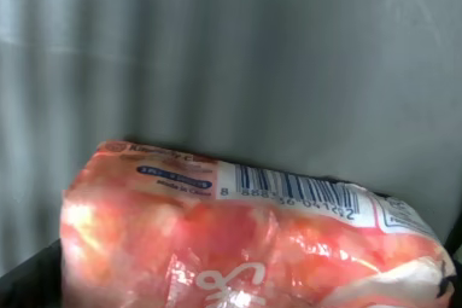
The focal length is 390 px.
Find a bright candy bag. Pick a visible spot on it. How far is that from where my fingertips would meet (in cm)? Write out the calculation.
Where the fingertips would meet: at (238, 256), depth ≈ 9.5 cm
Bright candy bag: at (215, 245), depth ≈ 7.1 cm
Ahead = object depth - fingertip depth = 7.1 - 9.5 = -2.4 cm
Right of the fingertips ≈ -0.4 cm
Down from the fingertips ≈ -1.1 cm
Distance = √(ahead² + right² + down²) = √((-2.4)² + (-0.4)² + (-1.1)²) = 2.7 cm
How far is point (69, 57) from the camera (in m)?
0.086
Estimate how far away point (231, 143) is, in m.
0.092
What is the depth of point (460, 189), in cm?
9.3
